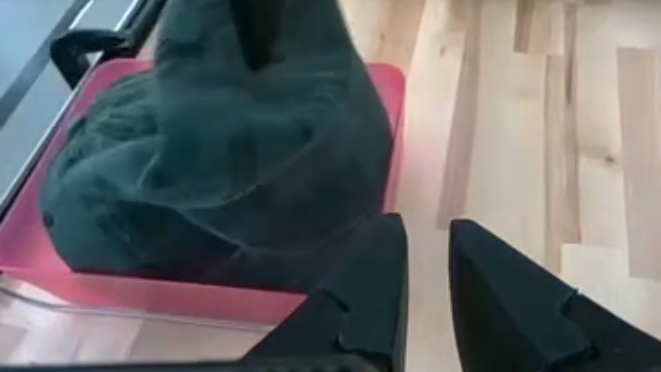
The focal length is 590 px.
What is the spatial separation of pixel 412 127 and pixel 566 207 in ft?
0.445

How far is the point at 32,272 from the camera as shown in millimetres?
411

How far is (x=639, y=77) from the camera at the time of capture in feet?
1.520

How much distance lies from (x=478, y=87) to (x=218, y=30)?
0.274 m

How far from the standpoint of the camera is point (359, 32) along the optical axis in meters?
0.552

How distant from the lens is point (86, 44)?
567 mm

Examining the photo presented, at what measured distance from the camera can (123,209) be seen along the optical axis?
0.339 meters

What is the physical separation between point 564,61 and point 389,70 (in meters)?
0.165

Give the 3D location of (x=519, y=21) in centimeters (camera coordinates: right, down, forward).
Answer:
(17.3, -15.1, 52.3)

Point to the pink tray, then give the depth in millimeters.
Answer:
(22, 242), 422 millimeters

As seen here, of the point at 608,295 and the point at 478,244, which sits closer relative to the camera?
the point at 478,244

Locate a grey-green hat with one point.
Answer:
[227, 153]

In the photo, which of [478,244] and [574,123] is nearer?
[478,244]

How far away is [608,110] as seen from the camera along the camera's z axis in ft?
1.478

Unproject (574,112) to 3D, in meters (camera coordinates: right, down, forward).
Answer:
(0.194, -0.058, 0.456)

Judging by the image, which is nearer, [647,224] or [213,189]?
[213,189]

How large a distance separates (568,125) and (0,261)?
1.361ft

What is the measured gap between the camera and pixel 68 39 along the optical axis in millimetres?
571

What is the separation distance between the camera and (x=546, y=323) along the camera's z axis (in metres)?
0.067
